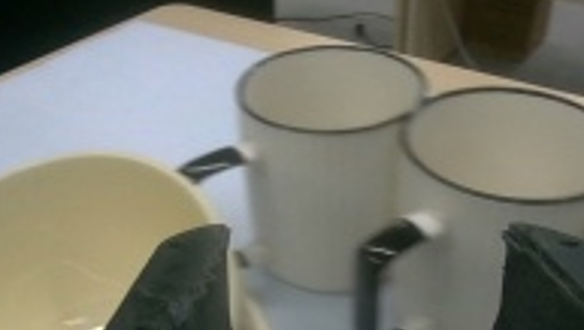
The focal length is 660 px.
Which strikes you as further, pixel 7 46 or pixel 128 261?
pixel 7 46

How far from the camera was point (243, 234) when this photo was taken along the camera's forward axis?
0.369m

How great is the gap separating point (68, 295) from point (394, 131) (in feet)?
0.462

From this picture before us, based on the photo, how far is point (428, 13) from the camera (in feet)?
6.411

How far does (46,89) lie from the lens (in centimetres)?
53.7

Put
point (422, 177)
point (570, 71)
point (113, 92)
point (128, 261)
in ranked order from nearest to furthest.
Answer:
point (128, 261)
point (422, 177)
point (113, 92)
point (570, 71)

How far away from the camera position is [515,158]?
0.295 meters

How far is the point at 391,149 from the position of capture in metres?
0.274

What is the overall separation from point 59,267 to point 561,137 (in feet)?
0.681

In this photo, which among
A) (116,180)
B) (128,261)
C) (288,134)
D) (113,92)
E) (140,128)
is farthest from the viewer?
(113,92)

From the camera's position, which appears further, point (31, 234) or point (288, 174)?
point (288, 174)

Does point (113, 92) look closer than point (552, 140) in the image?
No

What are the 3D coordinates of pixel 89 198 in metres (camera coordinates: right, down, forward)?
(-0.061, 0.010, 0.199)

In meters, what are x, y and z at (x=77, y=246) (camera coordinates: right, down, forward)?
(-0.069, 0.027, 0.213)

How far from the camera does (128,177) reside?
0.188 metres

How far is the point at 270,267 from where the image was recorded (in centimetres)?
32.5

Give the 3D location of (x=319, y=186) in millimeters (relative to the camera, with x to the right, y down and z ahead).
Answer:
(12, 10, 280)

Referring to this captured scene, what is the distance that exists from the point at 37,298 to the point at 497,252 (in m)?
0.159

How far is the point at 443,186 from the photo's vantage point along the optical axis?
0.234 meters

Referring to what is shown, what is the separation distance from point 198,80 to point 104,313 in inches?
13.39

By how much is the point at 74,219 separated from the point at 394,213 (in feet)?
0.426

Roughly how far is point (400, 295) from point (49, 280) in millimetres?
145

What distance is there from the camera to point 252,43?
648mm
